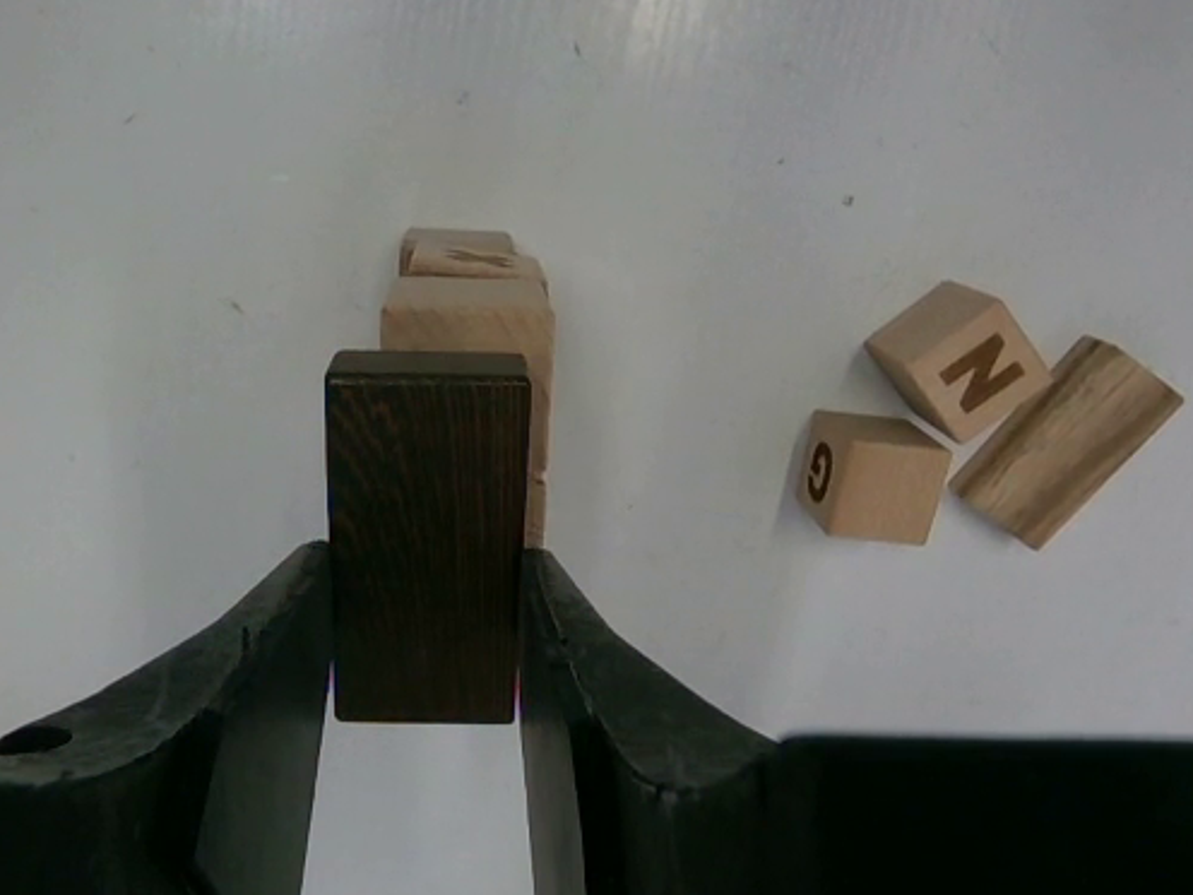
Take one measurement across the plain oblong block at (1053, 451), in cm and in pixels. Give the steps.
Actual size ~ 6.0 cm
Edges: (986, 521), (1138, 364)
Size in the image = sqrt((1138 - 986)**2 + (521 - 364)**2) = 219 px
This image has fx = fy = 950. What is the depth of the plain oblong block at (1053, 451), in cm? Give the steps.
Depth = focal length * actual size / size in the image = 950 * 6.0 / 219 = 26.0 cm
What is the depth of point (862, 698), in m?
0.324
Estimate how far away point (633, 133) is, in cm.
26.2
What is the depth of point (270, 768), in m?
0.102
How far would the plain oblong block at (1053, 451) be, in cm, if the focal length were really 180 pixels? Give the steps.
Depth = focal length * actual size / size in the image = 180 * 6.0 / 219 = 4.9 cm
